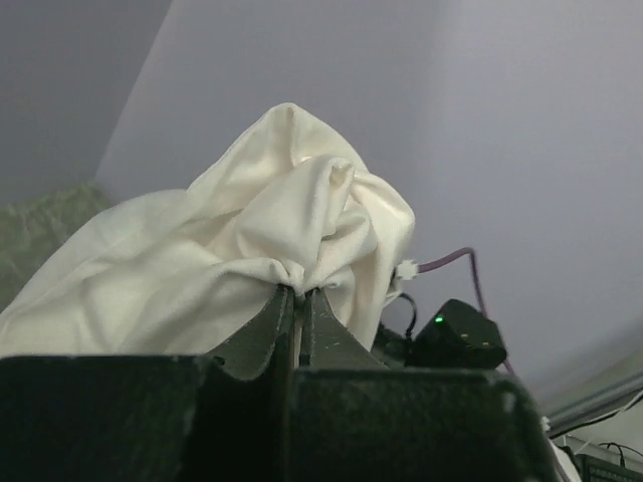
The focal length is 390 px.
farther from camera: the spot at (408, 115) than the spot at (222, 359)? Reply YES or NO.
YES.
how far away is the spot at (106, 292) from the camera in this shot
I'd say 16.6 centimeters.
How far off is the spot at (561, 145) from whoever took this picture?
Its depth is about 56.8 centimeters.
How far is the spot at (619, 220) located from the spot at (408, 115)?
That's roughly 35.3 centimeters.
